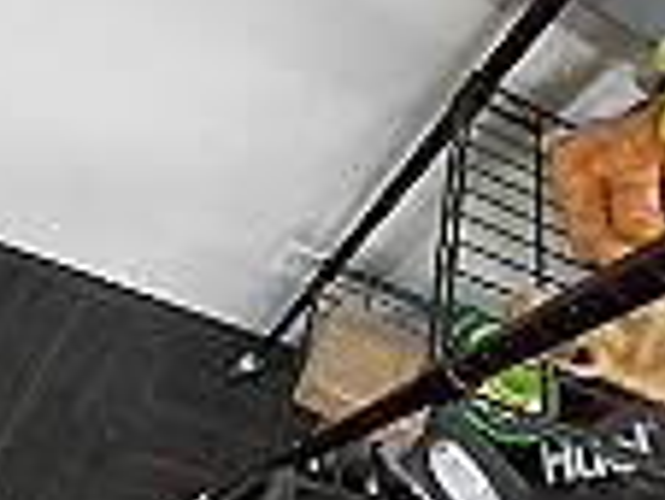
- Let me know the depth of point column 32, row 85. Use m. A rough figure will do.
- 0.78 meters
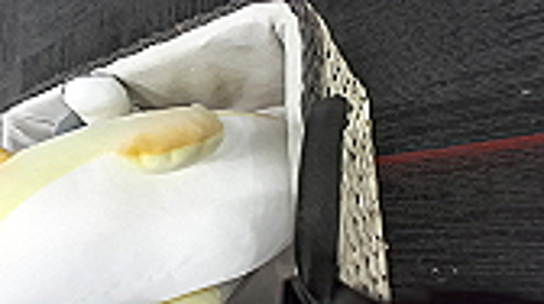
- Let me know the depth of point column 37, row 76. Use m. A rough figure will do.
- 0.68 meters
